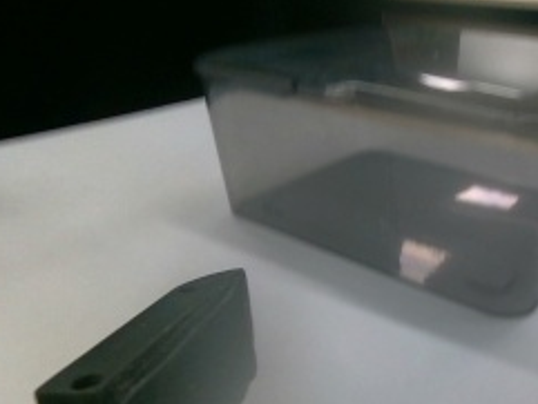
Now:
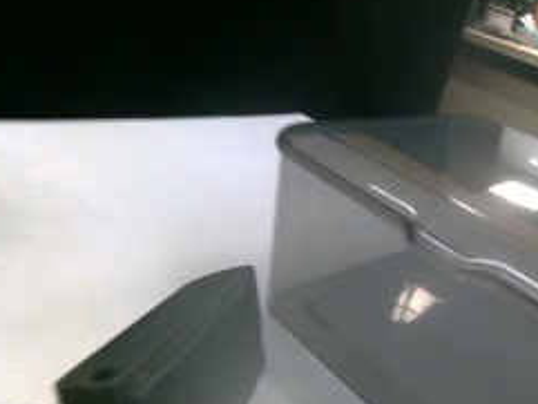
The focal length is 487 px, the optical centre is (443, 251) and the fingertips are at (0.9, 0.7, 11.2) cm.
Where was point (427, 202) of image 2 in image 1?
[310, 65]
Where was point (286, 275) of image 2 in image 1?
[237, 179]
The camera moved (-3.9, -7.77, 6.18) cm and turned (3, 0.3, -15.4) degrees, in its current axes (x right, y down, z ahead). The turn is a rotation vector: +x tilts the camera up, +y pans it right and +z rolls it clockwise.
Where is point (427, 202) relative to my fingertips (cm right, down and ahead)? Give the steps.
Same point in image 1: (310, 65)
Lens distortion: small
Without the rotation = (310, 65) rotated by (-3, -0.3, 15.4) degrees = (360, 65)
Shift in y = 65 − 202 = -137 px
Pixels from centre = 65 − 251 = -186 px
Depth = (focal length × move down − pixels from centre × move ahead) ÷ shift = (487 × (-7.77) − (-186) × 6.18) ÷ (-137) = (-3783.99 − (-1149.48)) ÷ (-137) = -2634.51 ÷ (-137) = 19.2 cm
Right of the camera = (x − centre x) × depth ÷ focal length = (427 − 443) × 19.2 ÷ 487 = -0.6 cm
Down from the camera = (y − centre y) × depth ÷ focal length = (202 − 251) × 19.2 ÷ 487 = -1.9 cm
From the fingertips = (right, down, depth) − fingertips = (-0.6, -1.9, 19.2) − (0.9, 0.7, 11.2) = (-1.5, -2.6, 8.0) cm
Would closing now pinch that exact spot? no
